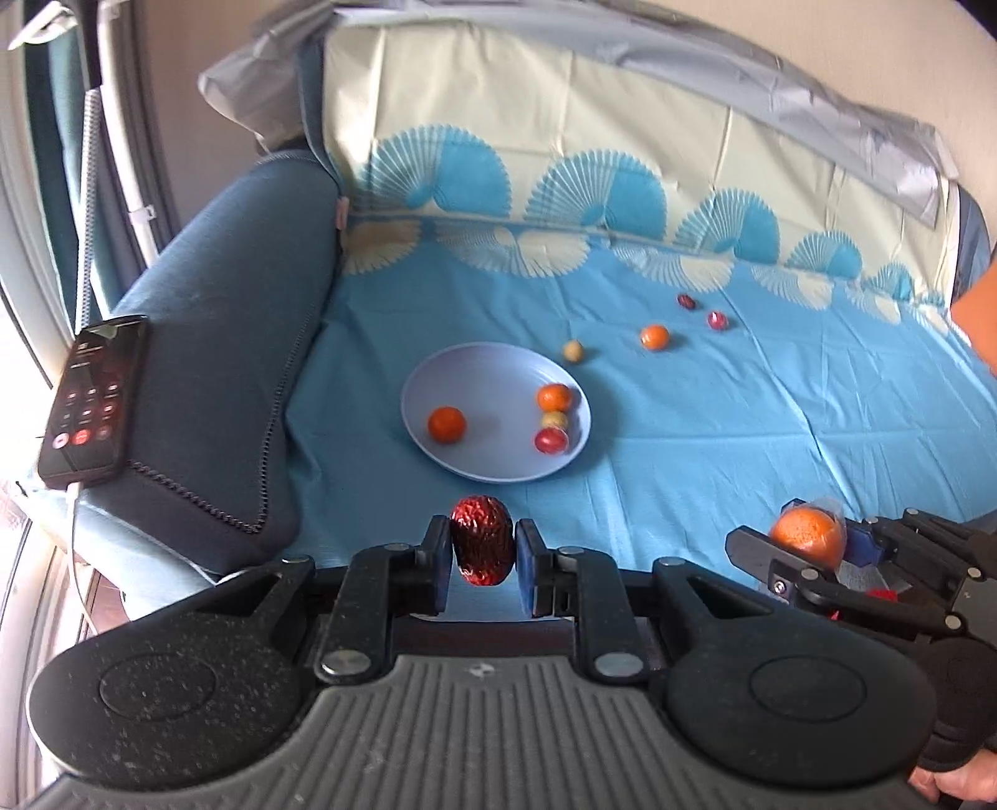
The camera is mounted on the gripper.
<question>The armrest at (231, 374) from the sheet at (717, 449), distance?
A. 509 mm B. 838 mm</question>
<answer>A. 509 mm</answer>
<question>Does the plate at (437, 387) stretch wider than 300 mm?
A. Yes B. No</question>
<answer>B. No</answer>
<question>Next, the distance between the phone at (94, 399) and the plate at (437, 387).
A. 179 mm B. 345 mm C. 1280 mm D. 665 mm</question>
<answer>B. 345 mm</answer>
